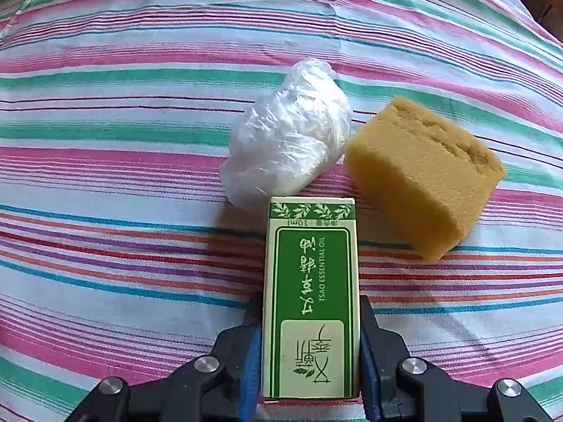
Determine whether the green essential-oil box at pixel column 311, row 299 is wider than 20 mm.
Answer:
yes
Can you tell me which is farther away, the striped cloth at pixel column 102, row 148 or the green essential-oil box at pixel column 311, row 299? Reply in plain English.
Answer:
The striped cloth is the more distant one.
